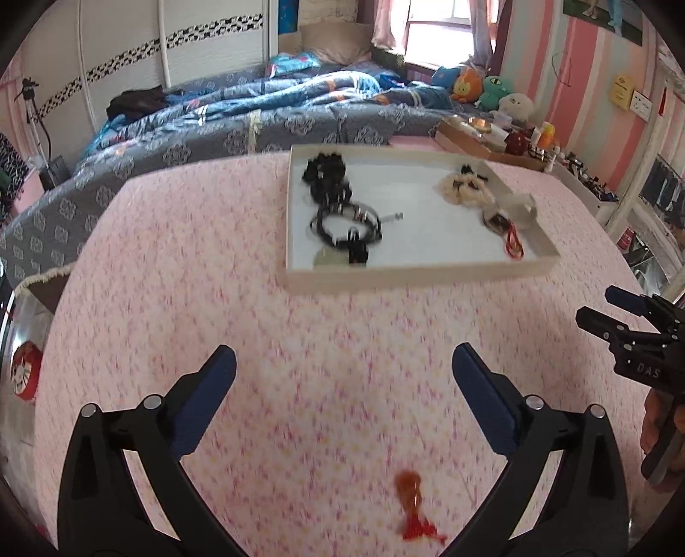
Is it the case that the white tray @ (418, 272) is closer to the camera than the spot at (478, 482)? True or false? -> false
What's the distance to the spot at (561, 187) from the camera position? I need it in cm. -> 45.9cm
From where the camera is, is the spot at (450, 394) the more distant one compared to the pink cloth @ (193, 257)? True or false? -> false
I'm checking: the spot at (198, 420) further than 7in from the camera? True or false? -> false
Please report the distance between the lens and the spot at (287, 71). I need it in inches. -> 63.5in
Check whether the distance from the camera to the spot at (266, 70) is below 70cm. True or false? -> false
